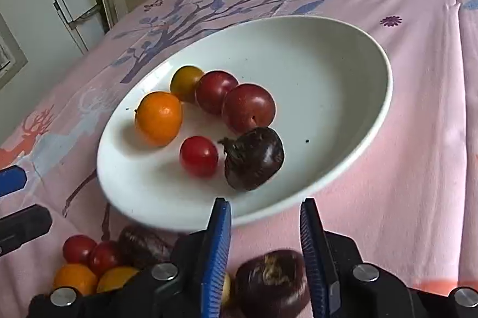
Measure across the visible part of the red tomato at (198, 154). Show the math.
True span: about 2.9 cm
Edges: (195, 175), (202, 136)
Span in the image = sqrt((202 - 195)^2 + (175 - 136)^2) = 40 px
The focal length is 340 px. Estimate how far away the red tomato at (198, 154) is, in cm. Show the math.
Depth = focal length * true span / span in the image = 340 * 2.9 / 40 = 24.6 cm
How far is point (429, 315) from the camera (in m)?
0.063
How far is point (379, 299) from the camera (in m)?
0.063
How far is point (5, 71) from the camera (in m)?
1.119
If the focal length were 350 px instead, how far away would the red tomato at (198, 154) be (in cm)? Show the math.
Depth = focal length * true span / span in the image = 350 * 2.9 / 40 = 25.4 cm
